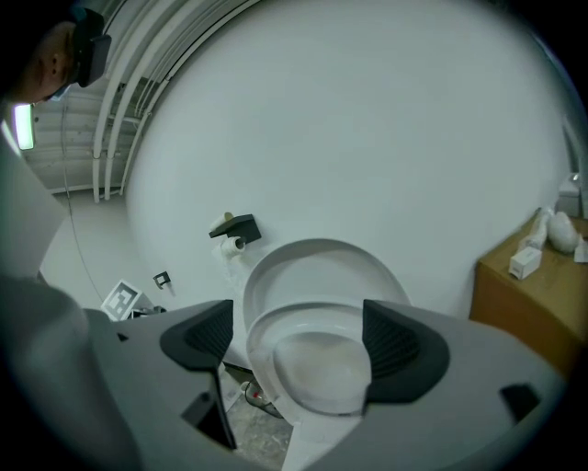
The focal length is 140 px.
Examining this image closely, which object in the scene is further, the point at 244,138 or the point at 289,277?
the point at 244,138

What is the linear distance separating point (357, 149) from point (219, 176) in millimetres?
541

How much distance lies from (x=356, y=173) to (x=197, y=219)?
73.3 centimetres

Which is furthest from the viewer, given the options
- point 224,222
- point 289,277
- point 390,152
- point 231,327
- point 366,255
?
point 224,222

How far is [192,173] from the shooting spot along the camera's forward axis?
0.595 metres

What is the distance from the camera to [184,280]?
82.6 centimetres

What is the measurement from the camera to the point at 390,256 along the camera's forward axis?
372 mm

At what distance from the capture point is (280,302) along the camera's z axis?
28.7 cm

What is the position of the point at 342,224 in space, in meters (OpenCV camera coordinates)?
(0.149, -0.028, 0.406)

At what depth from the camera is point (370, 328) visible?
0.215 ft

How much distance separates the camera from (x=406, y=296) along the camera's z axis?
0.174 metres

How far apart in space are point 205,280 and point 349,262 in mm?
806

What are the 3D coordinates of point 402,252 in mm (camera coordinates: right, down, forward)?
(335, 55, 357)

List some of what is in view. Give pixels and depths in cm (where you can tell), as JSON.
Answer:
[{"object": "lid", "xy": [317, 268], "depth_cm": 26.2}, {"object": "toilet seat", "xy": [317, 354]}]

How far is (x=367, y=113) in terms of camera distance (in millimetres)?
308

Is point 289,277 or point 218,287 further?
point 218,287

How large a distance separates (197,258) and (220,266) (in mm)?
369

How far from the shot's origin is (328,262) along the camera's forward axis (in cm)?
25.4
